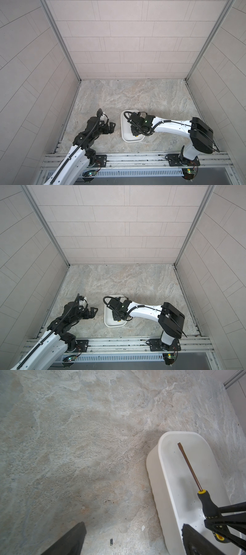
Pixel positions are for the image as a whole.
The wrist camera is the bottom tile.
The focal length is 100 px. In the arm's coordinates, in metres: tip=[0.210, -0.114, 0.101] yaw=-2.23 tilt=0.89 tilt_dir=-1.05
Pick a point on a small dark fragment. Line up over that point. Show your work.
Small dark fragment: at (111, 541)
Going straight down, the gripper lands at: (111, 512)
Offset right in the picture ~ 0.002 m
Offset up in the picture ~ -0.042 m
Picture right, in the arm's axes = (cos(yaw), sin(yaw)) = (cos(-2.23), sin(-2.23)) = (-0.612, -0.790)
Picture up, in the arm's axes = (-sin(yaw), cos(yaw)) = (0.790, -0.612)
Move = offset right * picture right + offset up * picture up = 0.002 * (-0.612, -0.790) + (-0.042) * (0.790, -0.612) = (-0.034, 0.024) m
Target = tip + move = (0.210, -0.114) + (-0.034, 0.024) = (0.176, -0.090) m
Length of the move = sqrt((-0.034)**2 + 0.024**2) = 0.042 m
Lined up to begin with (within 0.02 m)? 0.042 >= 0.02, so no
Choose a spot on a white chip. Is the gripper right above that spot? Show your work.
White chip: at (143, 527)
Going straight down, the gripper lands at: (111, 512)
Offset right in the picture ~ 0.064 m
Offset up in the picture ~ -0.029 m
Picture right, in the arm's axes = (cos(yaw), sin(yaw)) = (cos(-2.23), sin(-2.23)) = (-0.612, -0.790)
Picture up, in the arm's axes = (-sin(yaw), cos(yaw)) = (0.790, -0.612)
Move = offset right * picture right + offset up * picture up = 0.064 * (-0.612, -0.790) + (-0.029) * (0.790, -0.612) = (-0.062, -0.033) m
Target = tip + move = (0.210, -0.114) + (-0.062, -0.033) = (0.148, -0.147) m
Length of the move = sqrt((-0.062)**2 + (-0.033)**2) = 0.070 m
Lined up (within 0.02 m)? 0.070 >= 0.02, so no
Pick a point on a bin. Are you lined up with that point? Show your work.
Bin: at (154, 469)
Going straight down, the gripper lands at: (111, 512)
Offset right in the picture ~ 0.068 m
Offset up in the picture ~ 0.072 m
Picture right, in the arm's axes = (cos(yaw), sin(yaw)) = (cos(-2.23), sin(-2.23)) = (-0.612, -0.790)
Picture up, in the arm's axes = (-sin(yaw), cos(yaw)) = (0.790, -0.612)
Move = offset right * picture right + offset up * picture up = 0.068 * (-0.612, -0.790) + 0.072 * (0.790, -0.612) = (0.015, -0.098) m
Target = tip + move = (0.210, -0.114) + (0.015, -0.098) = (0.225, -0.212) m
Length of the move = sqrt(0.015**2 + (-0.098)**2) = 0.099 m
Lined up (within 0.02 m)? 0.099 >= 0.02, so no
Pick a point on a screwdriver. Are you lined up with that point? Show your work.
Screwdriver: at (206, 503)
Going straight down, the gripper lands at: (111, 512)
Offset right in the picture ~ 0.172 m
Offset up in the picture ~ 0.013 m
Picture right, in the arm's axes = (cos(yaw), sin(yaw)) = (cos(-2.23), sin(-2.23)) = (-0.612, -0.790)
Picture up, in the arm's axes = (-sin(yaw), cos(yaw)) = (0.790, -0.612)
Move = offset right * picture right + offset up * picture up = 0.172 * (-0.612, -0.790) + 0.013 * (0.790, -0.612) = (-0.095, -0.144) m
Target = tip + move = (0.210, -0.114) + (-0.095, -0.144) = (0.115, -0.258) m
Length of the move = sqrt((-0.095)**2 + (-0.144)**2) = 0.173 m
Lined up (within 0.02 m)? 0.173 >= 0.02, so no
